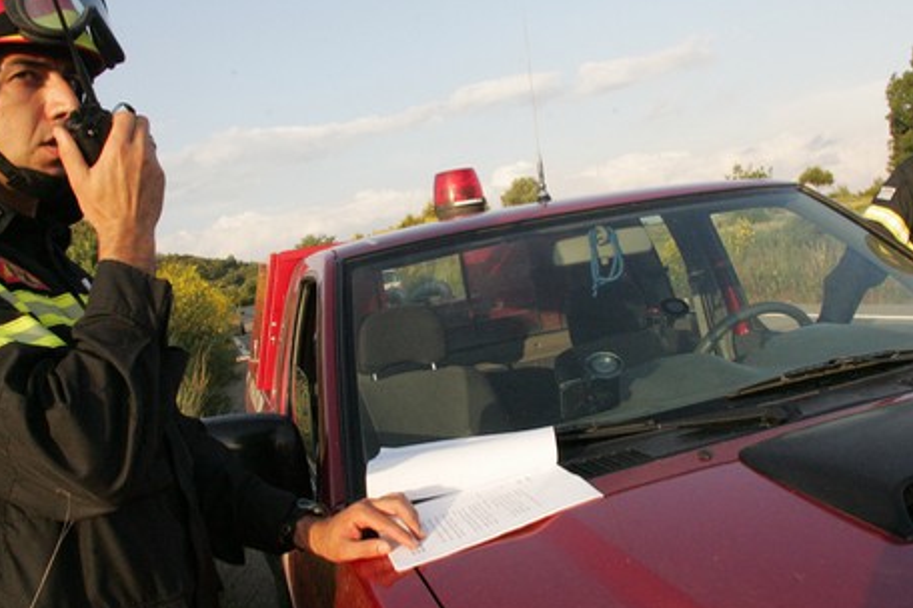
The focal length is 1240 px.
(1) Measure the printed document @ column 475, row 489 for me, longest side.
Solution: Around 0.30 meters, longest side.
(2) Is the printed document @ column 475, row 489 farther from the camera than the car windshield @ column 633, row 313, or is it the other way around?
Solution: The car windshield is farther.
(3) How far apart, point to point, are the printed document @ column 475, row 489 and the car windshield @ column 633, row 313?
Solution: ~0.61 meters
(4) What is the distance between the camera and the windshield wiper @ column 839, row 369?
Solution: 1.90 meters.
